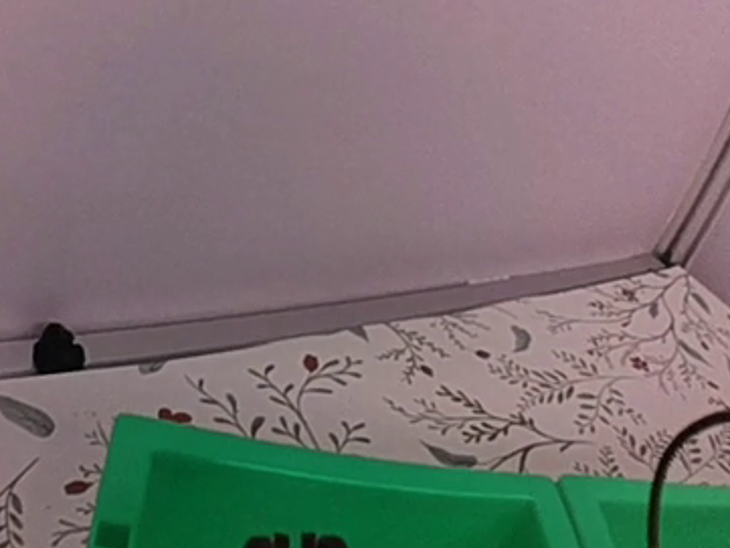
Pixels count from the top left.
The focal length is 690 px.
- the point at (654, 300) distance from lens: 510 millimetres
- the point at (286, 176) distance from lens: 314 millimetres
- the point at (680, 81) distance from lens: 477 millimetres
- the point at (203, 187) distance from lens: 292 millimetres
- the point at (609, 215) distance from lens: 535 millimetres
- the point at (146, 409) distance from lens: 258 millimetres
